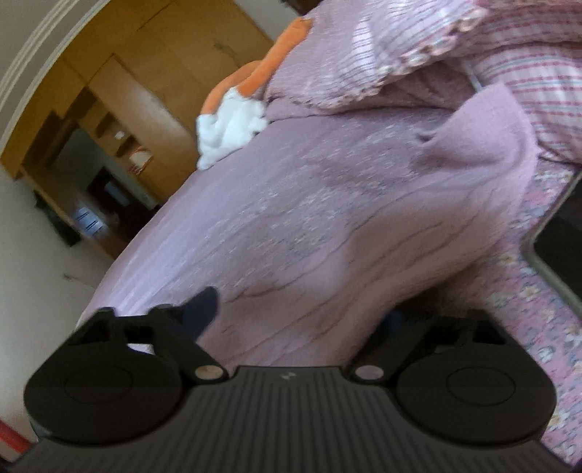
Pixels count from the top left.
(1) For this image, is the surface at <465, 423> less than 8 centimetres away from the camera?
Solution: Yes.
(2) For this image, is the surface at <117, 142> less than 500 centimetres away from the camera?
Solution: Yes.
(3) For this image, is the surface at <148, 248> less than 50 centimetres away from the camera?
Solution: No.
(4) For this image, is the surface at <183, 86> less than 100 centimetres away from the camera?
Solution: No.
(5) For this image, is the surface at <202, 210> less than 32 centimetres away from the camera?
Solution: No.
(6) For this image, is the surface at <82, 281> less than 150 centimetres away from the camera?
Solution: No.
